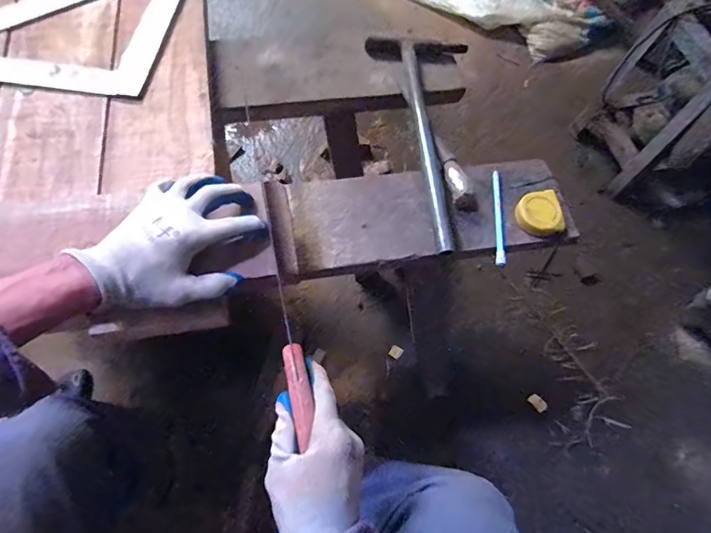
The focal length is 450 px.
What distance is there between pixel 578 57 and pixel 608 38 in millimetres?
92

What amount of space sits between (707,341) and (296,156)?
3.541ft

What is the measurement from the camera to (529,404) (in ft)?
3.25

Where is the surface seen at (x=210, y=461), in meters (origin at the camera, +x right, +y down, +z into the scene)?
(-0.280, 0.377, 0.871)

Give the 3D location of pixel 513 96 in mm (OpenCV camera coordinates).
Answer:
(515, -554, 1469)

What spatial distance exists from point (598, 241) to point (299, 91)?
92.8 cm

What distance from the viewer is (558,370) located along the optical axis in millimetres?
1006

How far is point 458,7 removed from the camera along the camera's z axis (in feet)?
4.77

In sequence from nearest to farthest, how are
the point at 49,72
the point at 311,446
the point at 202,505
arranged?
the point at 311,446, the point at 49,72, the point at 202,505

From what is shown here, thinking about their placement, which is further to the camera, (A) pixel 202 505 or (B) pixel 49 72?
(A) pixel 202 505

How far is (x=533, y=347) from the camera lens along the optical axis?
3.363ft

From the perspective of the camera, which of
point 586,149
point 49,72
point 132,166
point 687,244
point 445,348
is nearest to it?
point 132,166

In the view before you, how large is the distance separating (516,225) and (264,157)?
0.83m

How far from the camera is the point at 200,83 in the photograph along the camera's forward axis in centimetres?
62.3

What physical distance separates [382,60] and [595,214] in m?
0.82

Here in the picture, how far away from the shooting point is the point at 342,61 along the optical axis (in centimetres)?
70.9

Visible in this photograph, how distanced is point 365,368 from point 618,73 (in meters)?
0.93

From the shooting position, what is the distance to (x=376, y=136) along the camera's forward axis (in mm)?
1290

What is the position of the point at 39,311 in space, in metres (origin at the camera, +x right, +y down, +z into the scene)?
(-0.245, 0.035, 0.349)

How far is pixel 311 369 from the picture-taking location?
1.345ft

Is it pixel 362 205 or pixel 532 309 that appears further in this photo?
pixel 532 309

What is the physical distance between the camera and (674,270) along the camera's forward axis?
108.9 centimetres

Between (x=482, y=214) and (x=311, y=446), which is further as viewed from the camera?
(x=482, y=214)
